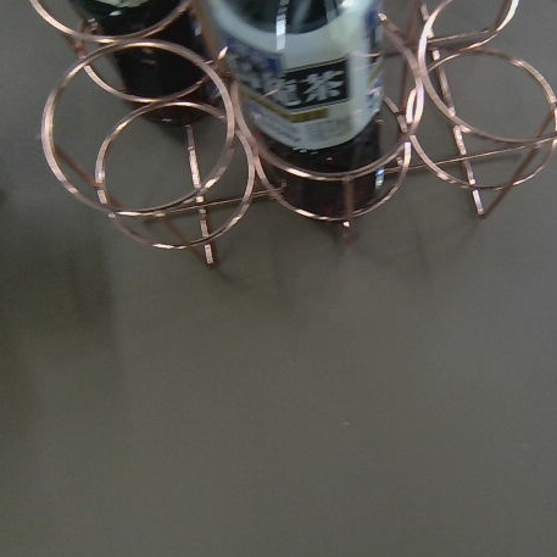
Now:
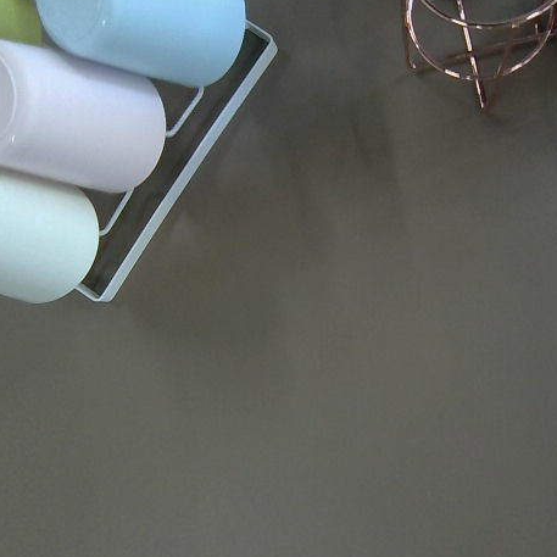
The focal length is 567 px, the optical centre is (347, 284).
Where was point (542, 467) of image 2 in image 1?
out of view
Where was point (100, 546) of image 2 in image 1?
out of view
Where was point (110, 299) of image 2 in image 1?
out of view
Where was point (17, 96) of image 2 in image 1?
out of view
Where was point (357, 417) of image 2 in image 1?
out of view
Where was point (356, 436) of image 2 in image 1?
out of view
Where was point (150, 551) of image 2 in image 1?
out of view
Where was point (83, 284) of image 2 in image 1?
out of view
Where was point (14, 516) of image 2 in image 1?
out of view
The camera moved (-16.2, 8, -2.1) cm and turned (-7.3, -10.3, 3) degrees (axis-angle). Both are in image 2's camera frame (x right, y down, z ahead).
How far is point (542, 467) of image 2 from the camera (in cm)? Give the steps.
Match in image 1: out of view, so can't triangulate
Depth by eye ≈ 36.8 cm
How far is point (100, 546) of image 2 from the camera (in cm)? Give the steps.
Match in image 1: out of view, so can't triangulate
Depth by eye ≈ 40.5 cm
